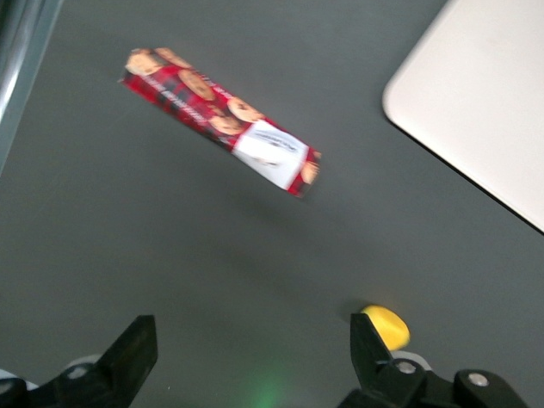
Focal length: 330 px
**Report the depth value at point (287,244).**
50.3 cm

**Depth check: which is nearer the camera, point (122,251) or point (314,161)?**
point (314,161)

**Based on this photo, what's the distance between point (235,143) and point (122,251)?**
29.6 cm

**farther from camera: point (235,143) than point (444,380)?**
yes

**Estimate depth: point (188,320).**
57.0 cm

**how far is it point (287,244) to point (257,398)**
33.1 cm

